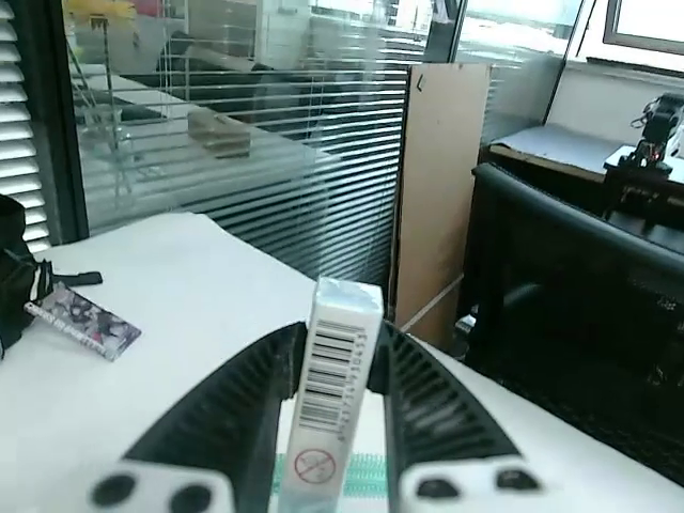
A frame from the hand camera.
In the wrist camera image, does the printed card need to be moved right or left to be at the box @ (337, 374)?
right
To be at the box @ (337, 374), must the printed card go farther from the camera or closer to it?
closer
